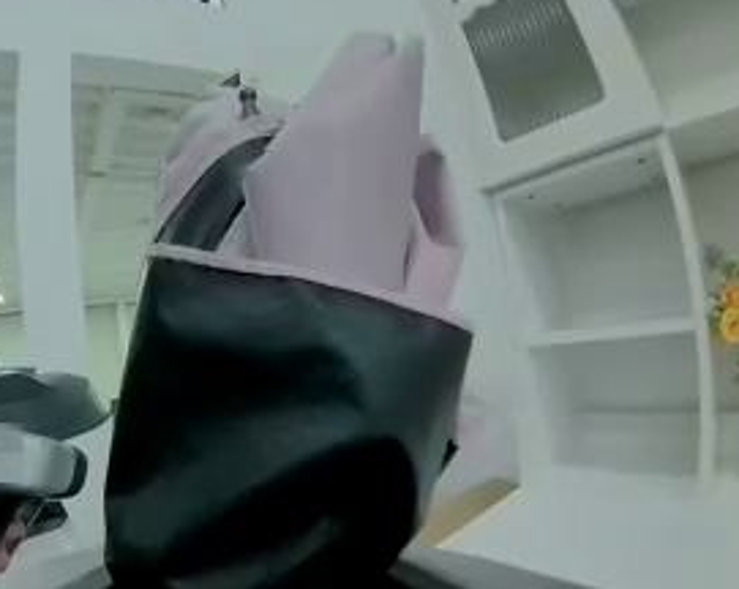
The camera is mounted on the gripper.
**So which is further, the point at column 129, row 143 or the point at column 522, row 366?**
The point at column 129, row 143

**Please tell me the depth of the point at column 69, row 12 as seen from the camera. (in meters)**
1.29 meters

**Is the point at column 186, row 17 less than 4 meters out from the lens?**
Yes

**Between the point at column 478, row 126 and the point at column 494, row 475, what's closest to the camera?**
The point at column 478, row 126

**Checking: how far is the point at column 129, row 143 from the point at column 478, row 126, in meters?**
2.54 meters

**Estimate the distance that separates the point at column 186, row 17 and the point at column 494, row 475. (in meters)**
2.28 meters

